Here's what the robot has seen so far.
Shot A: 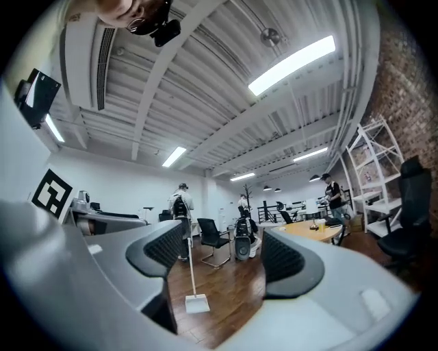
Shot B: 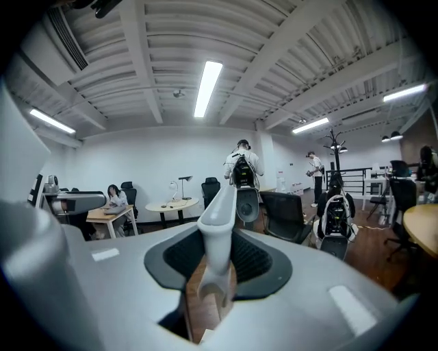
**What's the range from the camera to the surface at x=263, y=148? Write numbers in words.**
ten feet

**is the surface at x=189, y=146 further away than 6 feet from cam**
yes

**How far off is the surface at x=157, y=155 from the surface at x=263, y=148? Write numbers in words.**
ten feet

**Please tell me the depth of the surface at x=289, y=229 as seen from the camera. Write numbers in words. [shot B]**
three feet

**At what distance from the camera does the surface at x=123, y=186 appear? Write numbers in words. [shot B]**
six feet

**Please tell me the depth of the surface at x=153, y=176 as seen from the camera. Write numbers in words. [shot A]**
ten feet

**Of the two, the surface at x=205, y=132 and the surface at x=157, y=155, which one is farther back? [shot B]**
the surface at x=205, y=132

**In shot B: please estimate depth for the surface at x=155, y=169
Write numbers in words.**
eight feet

